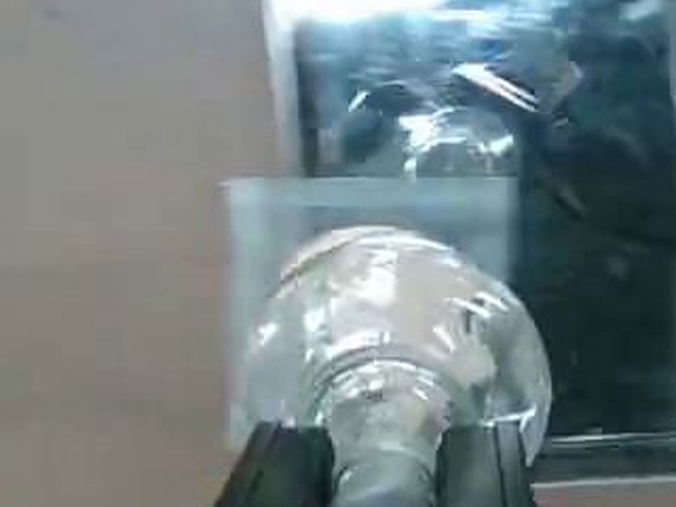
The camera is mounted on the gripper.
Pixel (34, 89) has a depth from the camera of 0.393 m.
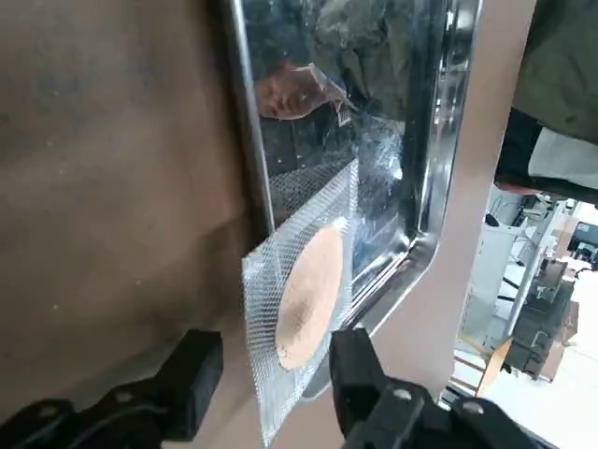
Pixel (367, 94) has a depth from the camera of 0.209 m.
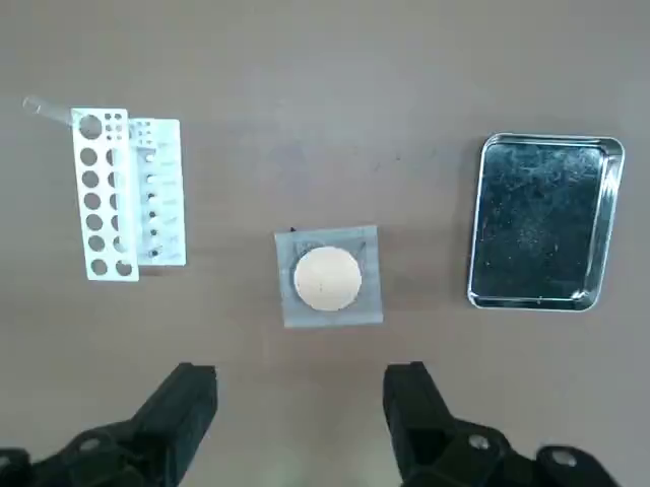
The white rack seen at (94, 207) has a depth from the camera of 0.506 m.
